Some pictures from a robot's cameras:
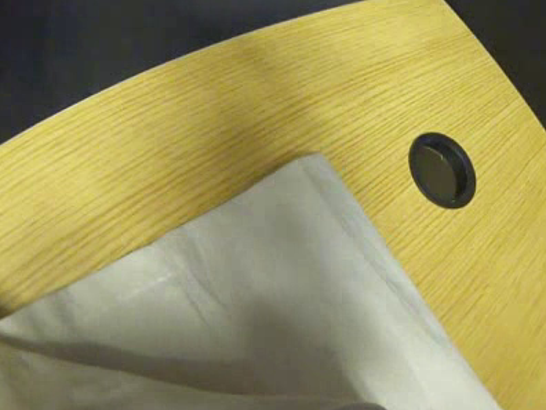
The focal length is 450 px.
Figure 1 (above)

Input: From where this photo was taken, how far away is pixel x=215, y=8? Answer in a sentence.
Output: The depth is 38.3 centimeters.
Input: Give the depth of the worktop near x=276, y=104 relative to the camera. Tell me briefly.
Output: Around 25.7 centimeters.
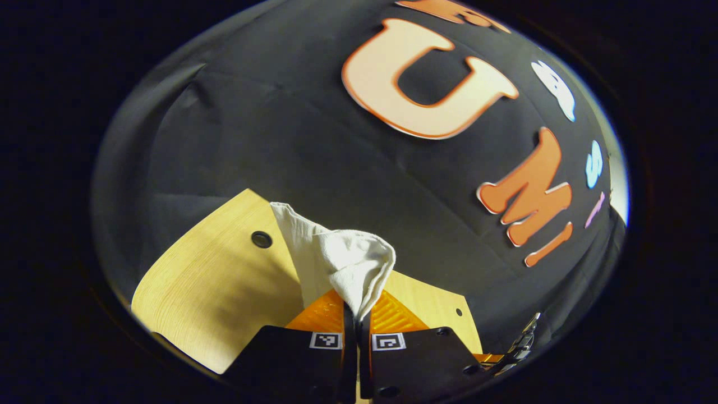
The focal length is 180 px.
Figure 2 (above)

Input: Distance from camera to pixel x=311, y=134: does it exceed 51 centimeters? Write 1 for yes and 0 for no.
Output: 0
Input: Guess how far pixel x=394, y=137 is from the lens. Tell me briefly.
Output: Close to 31.2 centimeters.
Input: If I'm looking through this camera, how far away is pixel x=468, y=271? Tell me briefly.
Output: Looks like 50.6 centimeters.
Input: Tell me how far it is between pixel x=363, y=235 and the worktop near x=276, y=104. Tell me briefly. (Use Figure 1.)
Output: About 10.2 centimeters apart.
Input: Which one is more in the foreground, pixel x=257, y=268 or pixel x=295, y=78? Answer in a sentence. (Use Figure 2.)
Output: Pixel x=295, y=78 is the nearer one.
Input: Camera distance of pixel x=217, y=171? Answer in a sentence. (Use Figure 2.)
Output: That's 36.3 centimeters.
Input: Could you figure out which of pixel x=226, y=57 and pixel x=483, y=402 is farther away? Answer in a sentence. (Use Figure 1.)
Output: Pixel x=226, y=57 is further away.
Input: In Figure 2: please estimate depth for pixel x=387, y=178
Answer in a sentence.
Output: It's 35.5 centimeters away.
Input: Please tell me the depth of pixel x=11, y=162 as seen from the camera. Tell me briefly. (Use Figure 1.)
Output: Looks like 19.3 centimeters.
